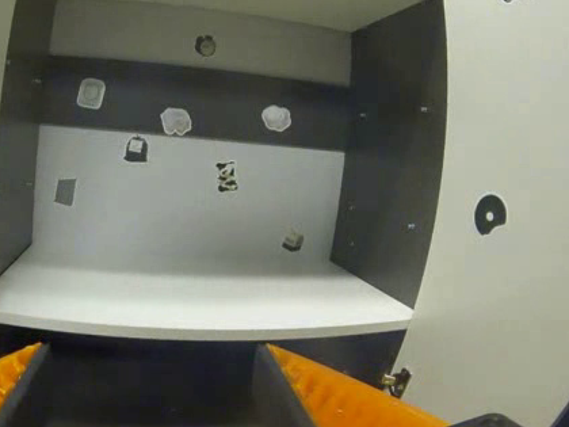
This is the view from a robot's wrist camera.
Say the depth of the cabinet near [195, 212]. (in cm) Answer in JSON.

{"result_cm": 66.0}

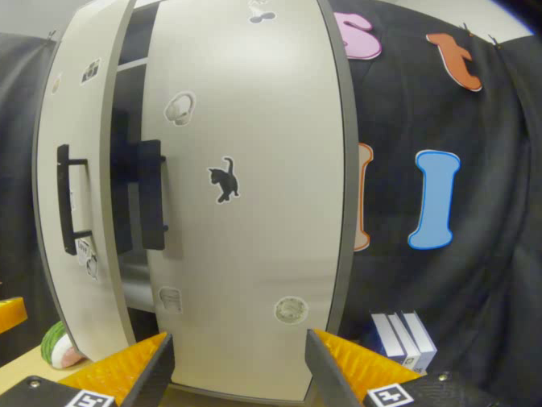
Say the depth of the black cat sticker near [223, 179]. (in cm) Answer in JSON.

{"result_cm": 31.5}

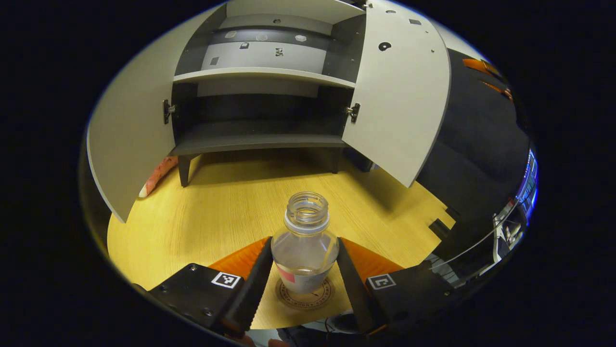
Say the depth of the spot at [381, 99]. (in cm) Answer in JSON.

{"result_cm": 27.0}

